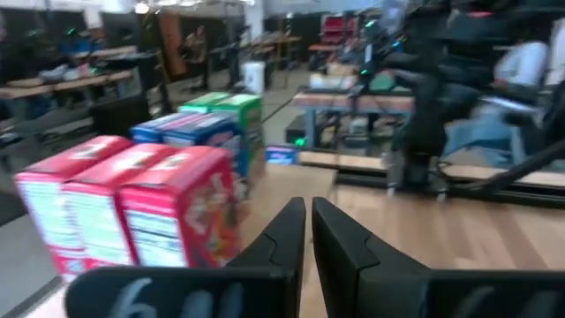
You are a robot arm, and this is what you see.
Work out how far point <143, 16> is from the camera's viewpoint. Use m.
Somewhere near 4.134 m.
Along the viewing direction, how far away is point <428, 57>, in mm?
Depth: 381 mm.
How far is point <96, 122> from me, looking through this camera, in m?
It's roughly 2.960 m from the lens.
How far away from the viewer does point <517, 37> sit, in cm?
It's roughly 33.4 cm from the lens.
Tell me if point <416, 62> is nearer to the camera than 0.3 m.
no
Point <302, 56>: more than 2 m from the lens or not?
yes
